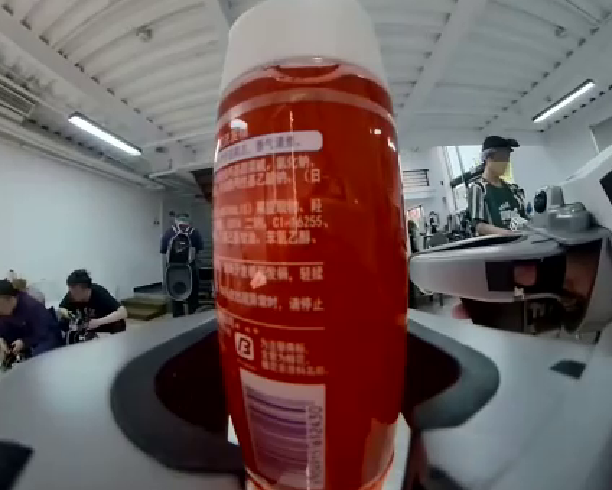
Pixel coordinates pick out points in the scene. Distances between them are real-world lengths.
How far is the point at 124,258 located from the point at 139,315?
1259mm

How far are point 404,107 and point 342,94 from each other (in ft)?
10.955

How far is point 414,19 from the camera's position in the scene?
1.109 m

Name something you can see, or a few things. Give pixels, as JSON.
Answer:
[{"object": "bottle", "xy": [309, 310]}]

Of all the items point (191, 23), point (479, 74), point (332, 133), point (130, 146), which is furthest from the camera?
point (130, 146)

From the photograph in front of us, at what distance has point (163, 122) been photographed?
2414 millimetres

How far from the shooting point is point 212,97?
6.907 feet

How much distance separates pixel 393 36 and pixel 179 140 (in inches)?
133.12

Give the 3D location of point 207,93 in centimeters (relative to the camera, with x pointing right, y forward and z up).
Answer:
(-117.2, 200.9, 171.1)

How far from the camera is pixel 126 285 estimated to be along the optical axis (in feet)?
12.011

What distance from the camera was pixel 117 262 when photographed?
11.334 ft

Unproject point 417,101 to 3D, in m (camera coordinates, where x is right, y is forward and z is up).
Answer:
(1.440, 2.189, 1.766)

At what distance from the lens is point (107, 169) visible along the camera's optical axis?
283.8 centimetres

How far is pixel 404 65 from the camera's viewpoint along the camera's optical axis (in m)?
1.703

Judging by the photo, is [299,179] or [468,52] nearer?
[299,179]

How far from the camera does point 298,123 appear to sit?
0.167ft

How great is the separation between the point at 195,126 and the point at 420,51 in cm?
304.7

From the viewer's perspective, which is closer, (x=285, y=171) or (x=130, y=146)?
(x=285, y=171)
